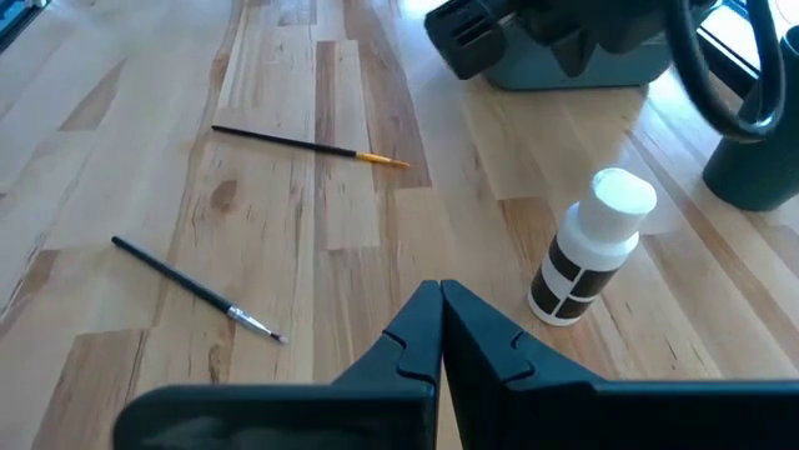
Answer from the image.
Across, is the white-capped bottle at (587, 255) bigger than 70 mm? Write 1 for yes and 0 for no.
0

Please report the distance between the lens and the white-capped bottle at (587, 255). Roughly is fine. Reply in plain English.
The distance between the lens and the white-capped bottle at (587, 255) is 185 mm.

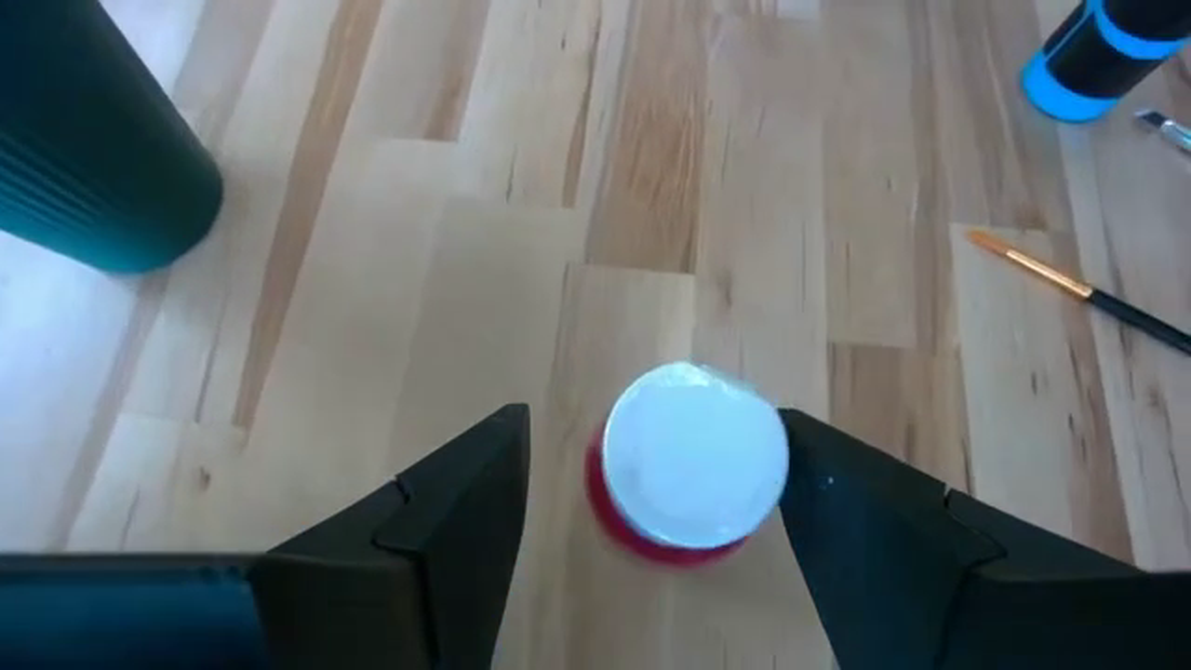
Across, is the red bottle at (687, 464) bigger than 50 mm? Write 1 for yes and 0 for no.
0

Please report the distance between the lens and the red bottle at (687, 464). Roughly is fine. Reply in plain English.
The distance between the lens and the red bottle at (687, 464) is 87 mm.

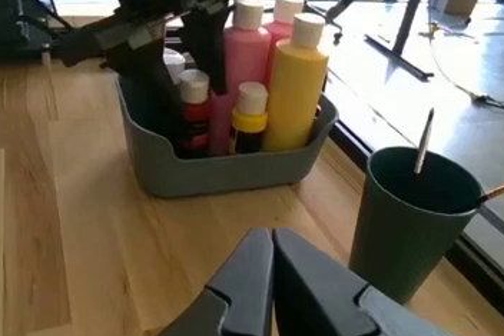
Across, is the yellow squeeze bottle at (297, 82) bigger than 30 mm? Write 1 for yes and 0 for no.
1

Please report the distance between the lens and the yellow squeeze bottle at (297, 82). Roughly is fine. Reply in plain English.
The distance between the lens and the yellow squeeze bottle at (297, 82) is 418 mm.

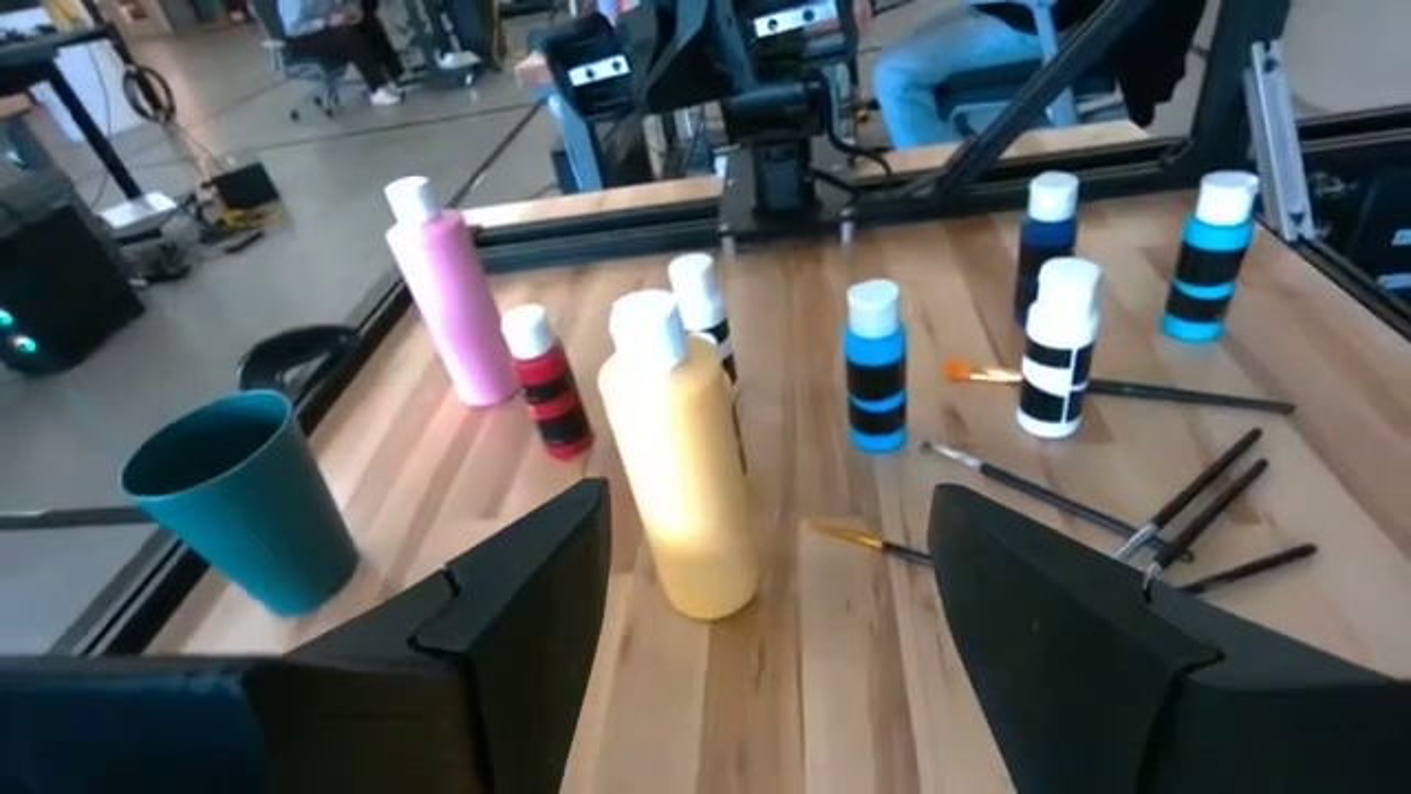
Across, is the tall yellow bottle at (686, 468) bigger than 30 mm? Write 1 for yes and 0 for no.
1

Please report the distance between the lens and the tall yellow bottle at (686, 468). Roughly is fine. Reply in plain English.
The distance between the lens and the tall yellow bottle at (686, 468) is 291 mm.

